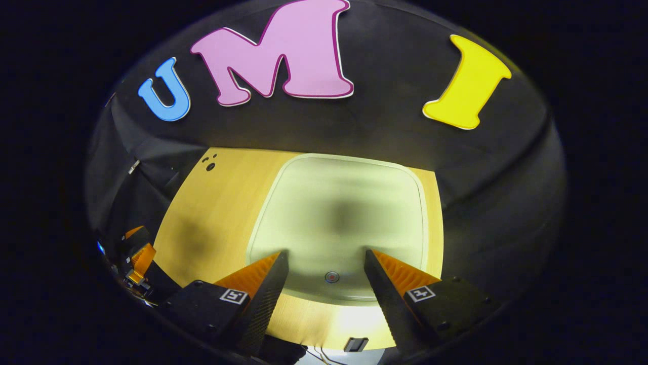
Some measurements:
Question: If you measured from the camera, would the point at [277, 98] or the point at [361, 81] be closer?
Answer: The point at [361, 81]

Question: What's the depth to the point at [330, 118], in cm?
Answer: 35.8 centimetres

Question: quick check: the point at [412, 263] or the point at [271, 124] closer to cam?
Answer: The point at [412, 263]

